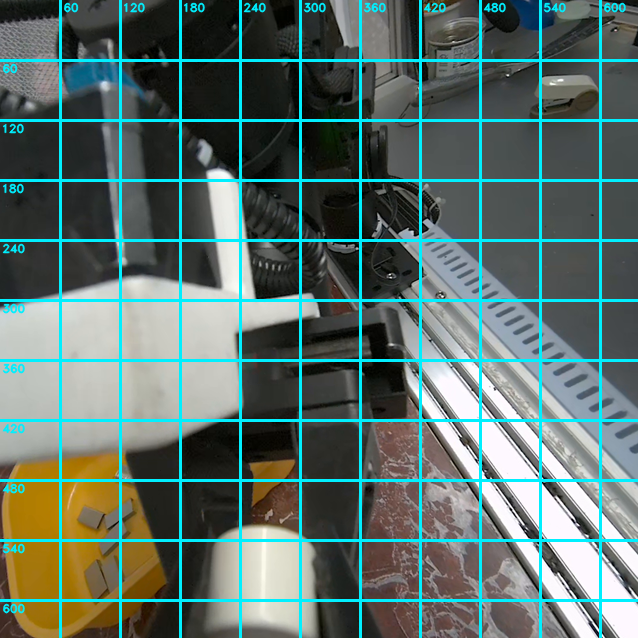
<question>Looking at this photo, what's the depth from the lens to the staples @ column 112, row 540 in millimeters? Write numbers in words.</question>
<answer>Three hundred forty millimetres.</answer>
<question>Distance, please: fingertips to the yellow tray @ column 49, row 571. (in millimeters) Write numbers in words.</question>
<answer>Three hundred eleven millimetres.</answer>
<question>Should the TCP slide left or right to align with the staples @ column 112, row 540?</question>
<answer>Left.</answer>
